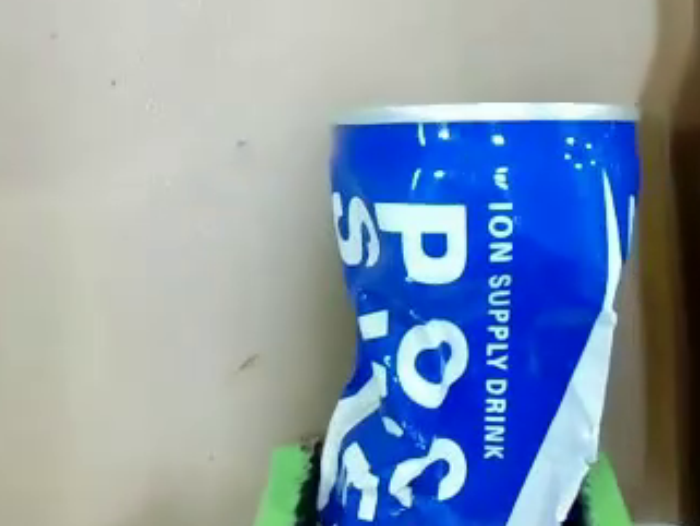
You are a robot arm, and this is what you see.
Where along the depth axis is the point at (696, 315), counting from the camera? About 13.5 centimeters
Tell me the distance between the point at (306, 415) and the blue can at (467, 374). About 6.4 centimeters
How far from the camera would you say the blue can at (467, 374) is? About 10.6 centimeters
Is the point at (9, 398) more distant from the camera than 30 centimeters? No
